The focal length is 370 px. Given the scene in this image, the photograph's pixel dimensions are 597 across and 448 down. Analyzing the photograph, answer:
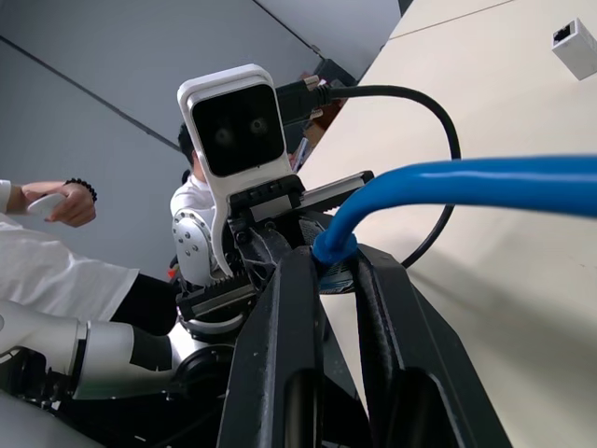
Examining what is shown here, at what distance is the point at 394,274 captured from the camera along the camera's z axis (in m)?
0.077

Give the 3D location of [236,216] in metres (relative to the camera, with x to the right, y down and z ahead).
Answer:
(-0.028, -0.004, 0.179)

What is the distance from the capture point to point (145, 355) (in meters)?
0.318

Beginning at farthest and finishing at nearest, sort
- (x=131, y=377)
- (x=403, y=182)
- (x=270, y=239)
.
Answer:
(x=131, y=377), (x=270, y=239), (x=403, y=182)

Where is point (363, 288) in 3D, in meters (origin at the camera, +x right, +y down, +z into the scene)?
(0.015, 0.014, 0.078)

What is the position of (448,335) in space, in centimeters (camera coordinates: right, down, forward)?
(2.8, 2.0, 6.6)

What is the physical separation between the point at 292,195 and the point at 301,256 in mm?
98

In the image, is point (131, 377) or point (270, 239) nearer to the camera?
point (270, 239)

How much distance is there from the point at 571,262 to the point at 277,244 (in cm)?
16.4

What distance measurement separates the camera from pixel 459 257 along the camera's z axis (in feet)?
0.874

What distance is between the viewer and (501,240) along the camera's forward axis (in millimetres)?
244

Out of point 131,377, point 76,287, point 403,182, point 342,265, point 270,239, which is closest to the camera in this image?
point 403,182

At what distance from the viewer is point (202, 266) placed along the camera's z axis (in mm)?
267

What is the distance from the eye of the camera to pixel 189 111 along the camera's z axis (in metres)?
0.160

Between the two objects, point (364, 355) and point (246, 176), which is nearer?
point (364, 355)

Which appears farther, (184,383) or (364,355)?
(184,383)

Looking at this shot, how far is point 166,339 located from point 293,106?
25.6cm

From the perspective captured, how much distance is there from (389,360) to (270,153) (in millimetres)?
137

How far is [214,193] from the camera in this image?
0.600 feet

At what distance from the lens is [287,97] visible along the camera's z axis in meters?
0.183

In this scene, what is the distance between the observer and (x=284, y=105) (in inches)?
7.17

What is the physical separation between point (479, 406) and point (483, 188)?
0.035 m

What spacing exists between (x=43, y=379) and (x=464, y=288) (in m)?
0.313
